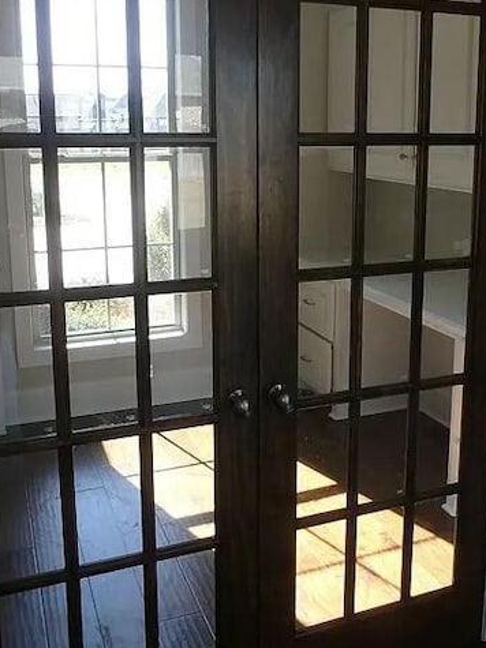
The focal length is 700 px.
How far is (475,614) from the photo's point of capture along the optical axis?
2220 millimetres

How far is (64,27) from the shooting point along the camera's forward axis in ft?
4.80

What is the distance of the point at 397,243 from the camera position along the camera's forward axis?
185 centimetres

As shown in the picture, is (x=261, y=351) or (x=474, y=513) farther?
(x=474, y=513)

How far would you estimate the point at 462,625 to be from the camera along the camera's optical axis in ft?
7.26

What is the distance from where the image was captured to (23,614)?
177cm

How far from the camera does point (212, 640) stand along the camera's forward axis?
6.39 ft

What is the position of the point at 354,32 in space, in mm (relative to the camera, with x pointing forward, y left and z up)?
(1657, -274, 721)

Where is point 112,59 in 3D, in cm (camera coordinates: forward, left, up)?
(151, 29, 58)

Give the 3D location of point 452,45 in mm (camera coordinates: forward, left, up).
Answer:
(1765, -554, 737)

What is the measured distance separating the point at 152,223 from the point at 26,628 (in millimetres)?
1014

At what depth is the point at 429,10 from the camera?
1707mm

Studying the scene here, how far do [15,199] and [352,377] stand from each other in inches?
37.7

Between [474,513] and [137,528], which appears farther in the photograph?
[474,513]

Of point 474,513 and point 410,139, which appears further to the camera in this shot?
point 474,513

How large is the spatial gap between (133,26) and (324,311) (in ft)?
2.74

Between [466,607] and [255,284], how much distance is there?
49.4 inches

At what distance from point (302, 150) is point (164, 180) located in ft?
1.15

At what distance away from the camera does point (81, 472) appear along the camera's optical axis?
1716 mm

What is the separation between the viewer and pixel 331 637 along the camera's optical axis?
2.05 metres

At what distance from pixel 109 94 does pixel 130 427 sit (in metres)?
0.77
